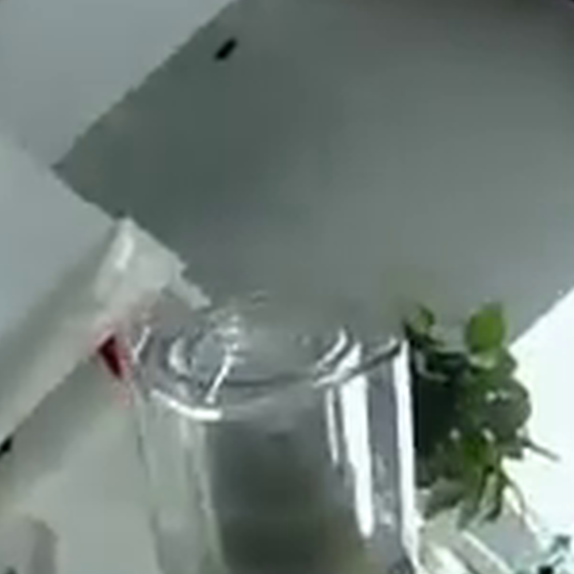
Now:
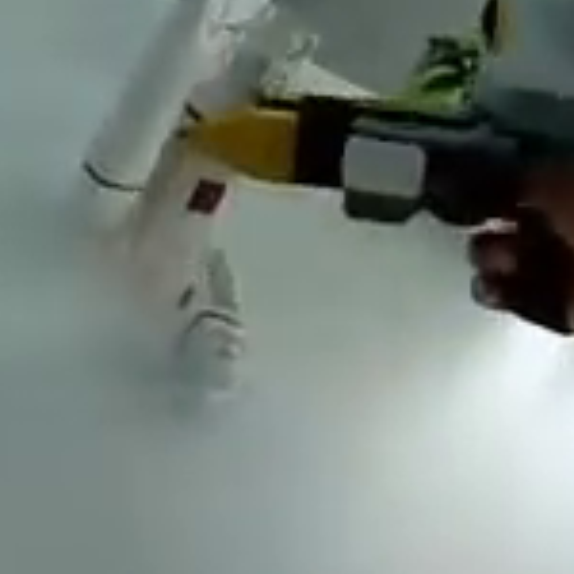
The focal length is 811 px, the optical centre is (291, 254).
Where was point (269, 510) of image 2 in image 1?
out of view
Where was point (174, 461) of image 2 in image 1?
out of view
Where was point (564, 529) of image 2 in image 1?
out of view
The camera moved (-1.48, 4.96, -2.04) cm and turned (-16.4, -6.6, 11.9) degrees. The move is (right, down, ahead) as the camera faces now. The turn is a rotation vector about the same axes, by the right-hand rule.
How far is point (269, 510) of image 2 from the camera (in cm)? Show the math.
Same point in image 1: out of view, so can't triangulate
Depth by eye ≈ 35.0 cm
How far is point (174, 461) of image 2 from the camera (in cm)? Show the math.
Same point in image 1: out of view, so can't triangulate
Depth by eye ≈ 33.9 cm
